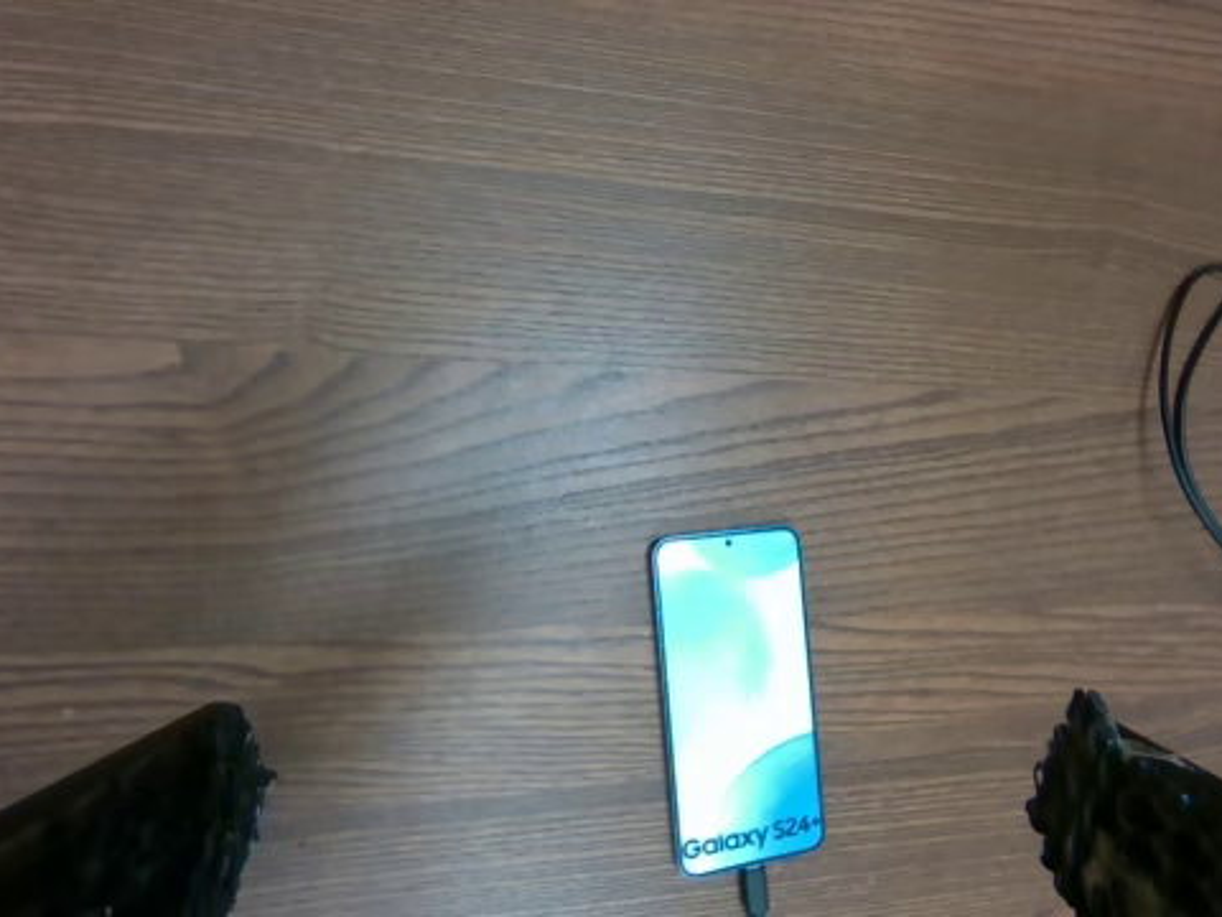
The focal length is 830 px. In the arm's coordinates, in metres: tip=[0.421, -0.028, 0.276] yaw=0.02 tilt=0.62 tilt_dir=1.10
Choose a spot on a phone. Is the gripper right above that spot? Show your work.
Phone: pixel (729, 584)
Spot straight below the gripper: (456, 586)
Offset right in the image ~ 0.126 m
Offset up in the image ~ -0.001 m
Image right, in the arm's axes = (cos(yaw), sin(yaw)) = (cos(0.02), sin(0.02)) = (1.000, 0.020)
Image up, in the arm's axes = (-sin(yaw), cos(yaw)) = (-0.020, 1.000)
Move = offset right * image right + offset up * image up = 0.126 * (1.000, 0.020) + (-0.001) * (-0.020, 1.000) = (0.126, 0.002) m
Target = tip + move = (0.421, -0.028) + (0.126, 0.002) = (0.547, -0.026) m
Distance to move = sqrt(0.126**2 + 0.002**2) = 0.126 m
Lined up (within 0.02 m)? 0.126 >= 0.02, so no
